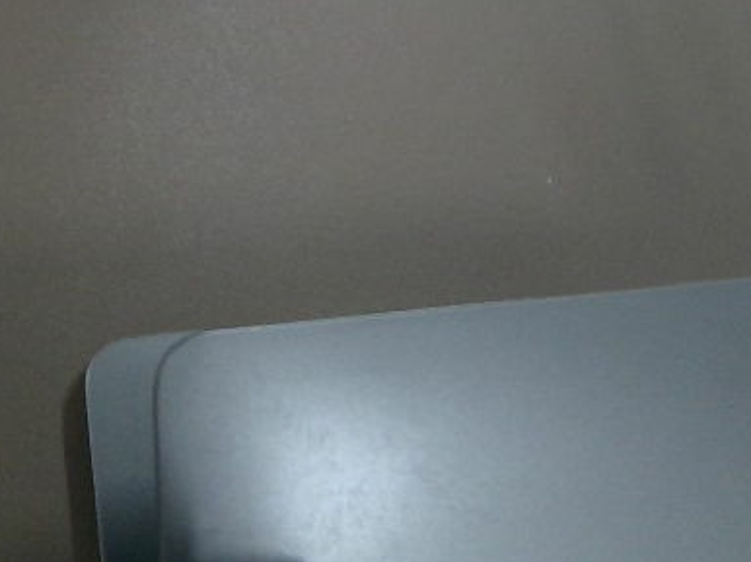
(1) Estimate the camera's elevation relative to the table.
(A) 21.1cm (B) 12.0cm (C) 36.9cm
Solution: (A)
